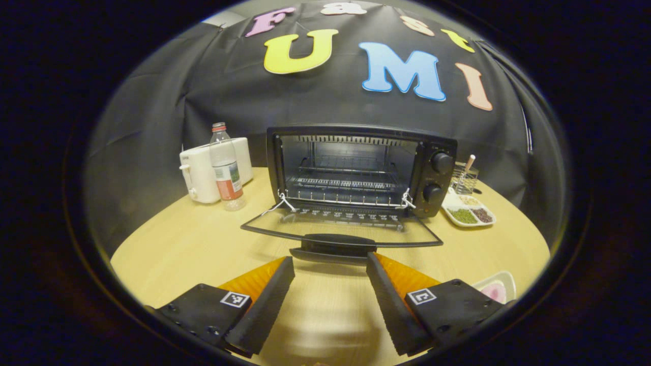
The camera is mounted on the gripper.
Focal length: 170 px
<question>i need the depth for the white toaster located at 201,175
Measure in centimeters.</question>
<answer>32.7 centimeters</answer>
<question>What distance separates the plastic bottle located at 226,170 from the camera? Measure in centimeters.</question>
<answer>31.3 centimeters</answer>
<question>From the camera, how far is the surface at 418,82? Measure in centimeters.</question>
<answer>44.6 centimeters</answer>
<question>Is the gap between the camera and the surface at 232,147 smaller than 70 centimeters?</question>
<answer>Yep</answer>
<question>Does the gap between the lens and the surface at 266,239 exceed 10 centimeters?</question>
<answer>Yep</answer>
